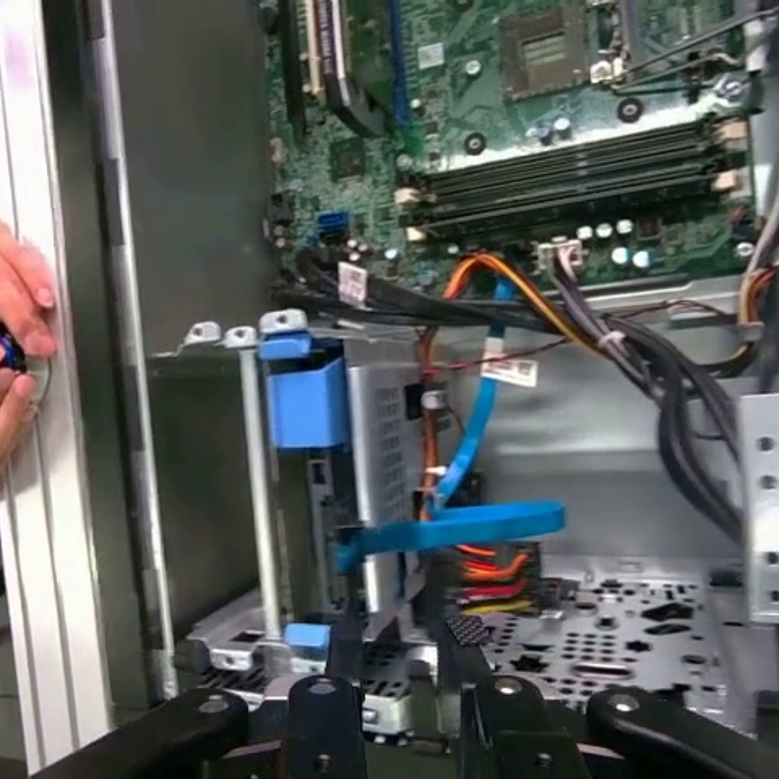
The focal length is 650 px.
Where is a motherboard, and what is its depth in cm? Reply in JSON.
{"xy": [533, 130], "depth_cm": 32.3}
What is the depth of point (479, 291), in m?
0.317
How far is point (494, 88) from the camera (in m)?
0.329
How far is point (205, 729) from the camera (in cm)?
10.0
